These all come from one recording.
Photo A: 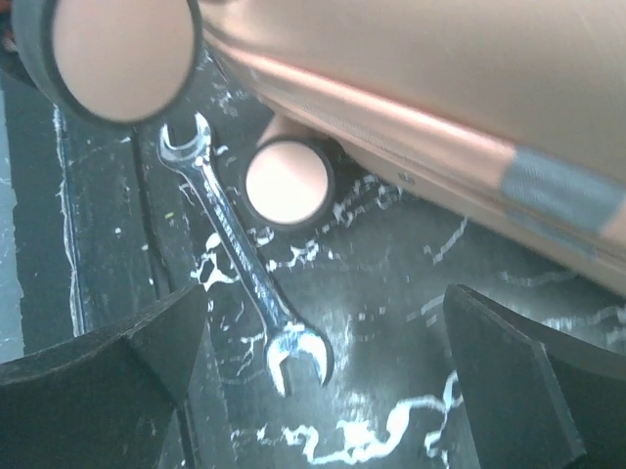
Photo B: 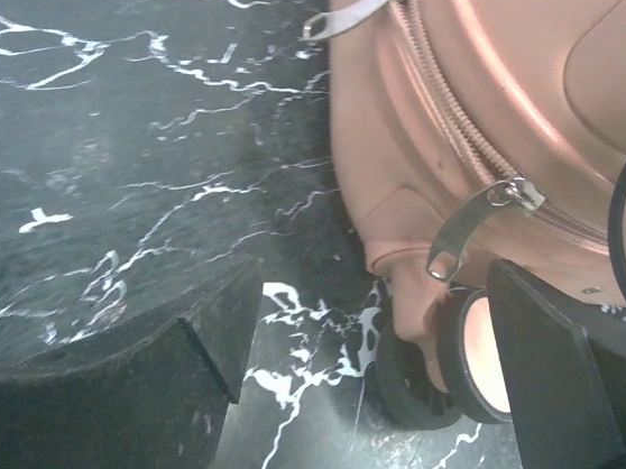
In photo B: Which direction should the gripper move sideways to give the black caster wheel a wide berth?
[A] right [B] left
B
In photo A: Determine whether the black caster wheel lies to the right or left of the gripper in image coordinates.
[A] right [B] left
B
